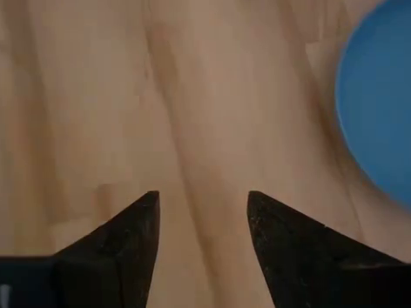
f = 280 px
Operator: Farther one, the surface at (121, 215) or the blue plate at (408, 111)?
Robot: The farther one is the blue plate at (408, 111).
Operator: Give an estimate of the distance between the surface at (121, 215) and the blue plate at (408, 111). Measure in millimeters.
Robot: 268 millimeters
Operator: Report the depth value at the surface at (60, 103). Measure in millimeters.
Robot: 258 millimeters, roughly.
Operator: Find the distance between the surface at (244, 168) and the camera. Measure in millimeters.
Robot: Close to 253 millimeters.
